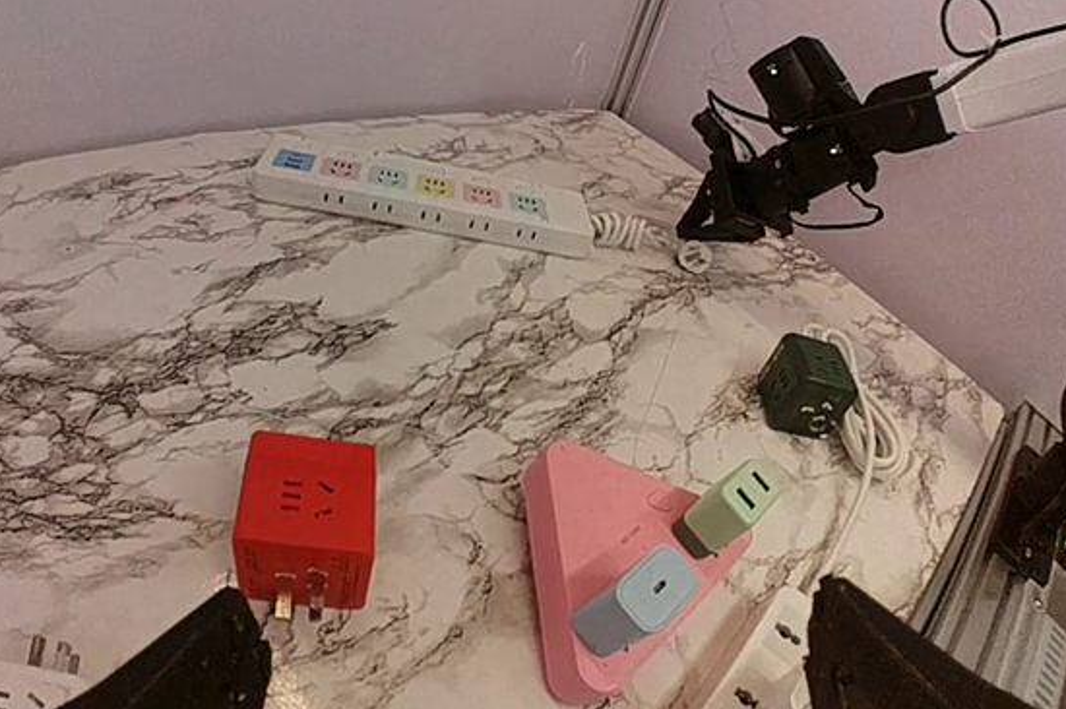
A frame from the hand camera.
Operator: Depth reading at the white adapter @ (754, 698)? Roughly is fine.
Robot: I'd say 257 mm.
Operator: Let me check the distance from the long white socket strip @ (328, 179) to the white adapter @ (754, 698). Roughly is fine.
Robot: I get 481 mm.
